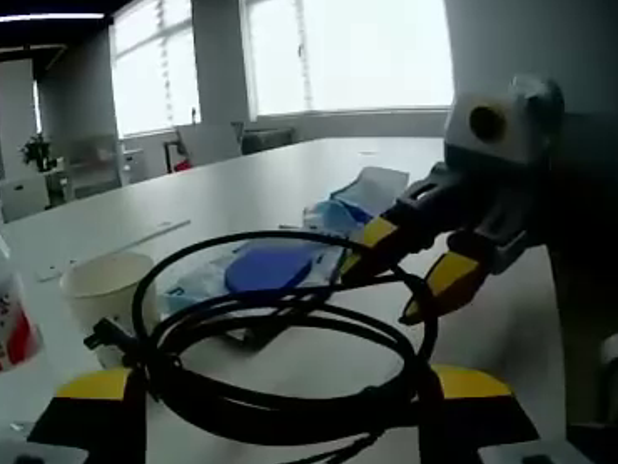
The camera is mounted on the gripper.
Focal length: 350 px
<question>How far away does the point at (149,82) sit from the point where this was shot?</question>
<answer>3852 mm or so.</answer>
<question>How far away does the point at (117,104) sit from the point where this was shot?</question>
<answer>4367 mm or so.</answer>
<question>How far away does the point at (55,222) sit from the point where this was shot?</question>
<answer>715 mm or so.</answer>
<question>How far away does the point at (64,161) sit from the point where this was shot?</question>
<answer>2204 mm or so.</answer>
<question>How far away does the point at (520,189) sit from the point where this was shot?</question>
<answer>225 mm or so.</answer>
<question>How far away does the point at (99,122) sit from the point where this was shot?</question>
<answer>4536 mm or so.</answer>
